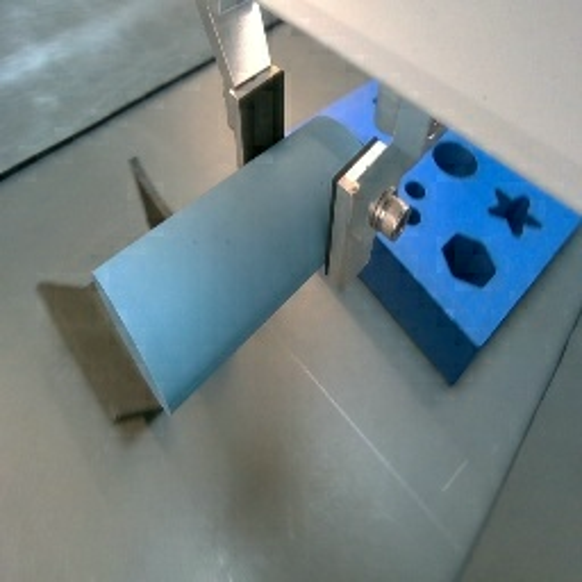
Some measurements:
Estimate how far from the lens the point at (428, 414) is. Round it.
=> 28 centimeters
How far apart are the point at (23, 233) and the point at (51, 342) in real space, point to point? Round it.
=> 11 centimeters
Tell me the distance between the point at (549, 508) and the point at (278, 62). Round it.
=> 49 centimeters
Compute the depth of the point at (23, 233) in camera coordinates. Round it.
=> 35 centimeters
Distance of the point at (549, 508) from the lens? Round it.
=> 22 centimeters
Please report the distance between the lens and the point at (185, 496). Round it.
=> 25 centimeters
